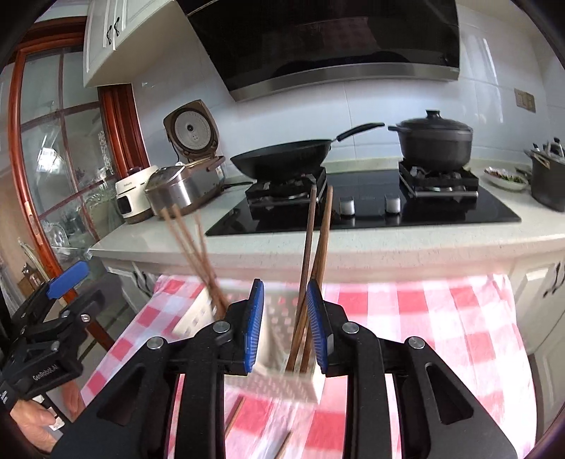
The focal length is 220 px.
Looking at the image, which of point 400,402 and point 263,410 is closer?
point 400,402

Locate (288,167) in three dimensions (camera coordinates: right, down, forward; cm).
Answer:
(1.3, -17.1, 54.6)

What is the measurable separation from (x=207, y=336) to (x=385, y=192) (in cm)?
58.4

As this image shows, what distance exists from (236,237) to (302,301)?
31.9cm

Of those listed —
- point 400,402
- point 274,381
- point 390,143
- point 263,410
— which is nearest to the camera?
point 400,402

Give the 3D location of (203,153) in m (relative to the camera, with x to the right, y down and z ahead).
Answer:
(-0.372, -0.375, 0.920)

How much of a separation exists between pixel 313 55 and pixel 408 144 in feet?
1.452

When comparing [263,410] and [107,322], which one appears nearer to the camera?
[263,410]

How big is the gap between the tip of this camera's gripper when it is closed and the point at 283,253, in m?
0.268

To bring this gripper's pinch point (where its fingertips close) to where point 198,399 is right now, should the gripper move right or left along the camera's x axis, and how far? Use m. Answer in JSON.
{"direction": "left", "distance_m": 0.025}

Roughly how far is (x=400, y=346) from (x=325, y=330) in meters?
0.031

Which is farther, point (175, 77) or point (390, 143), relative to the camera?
point (175, 77)

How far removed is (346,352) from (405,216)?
16.68 inches

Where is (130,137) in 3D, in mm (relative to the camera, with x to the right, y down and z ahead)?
(-956, -596, 1012)

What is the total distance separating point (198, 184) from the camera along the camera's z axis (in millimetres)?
762

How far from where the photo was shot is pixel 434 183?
17.69 inches

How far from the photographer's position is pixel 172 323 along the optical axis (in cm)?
40.5

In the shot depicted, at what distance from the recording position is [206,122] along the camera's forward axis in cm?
81.0

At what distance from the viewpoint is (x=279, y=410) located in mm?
221

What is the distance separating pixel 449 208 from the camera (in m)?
0.399

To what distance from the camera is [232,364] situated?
0.063 m

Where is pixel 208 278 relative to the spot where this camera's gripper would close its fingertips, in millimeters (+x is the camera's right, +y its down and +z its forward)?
(-92, 18, 120)

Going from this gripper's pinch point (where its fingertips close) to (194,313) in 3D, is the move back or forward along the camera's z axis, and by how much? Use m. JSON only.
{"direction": "forward", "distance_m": 0.102}

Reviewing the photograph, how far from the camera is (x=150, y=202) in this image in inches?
28.75

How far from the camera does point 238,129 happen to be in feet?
2.966

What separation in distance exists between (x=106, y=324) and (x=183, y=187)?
1.579 meters

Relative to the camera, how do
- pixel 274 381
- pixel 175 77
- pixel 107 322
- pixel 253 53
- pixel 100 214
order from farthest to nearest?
pixel 107 322
pixel 100 214
pixel 175 77
pixel 253 53
pixel 274 381
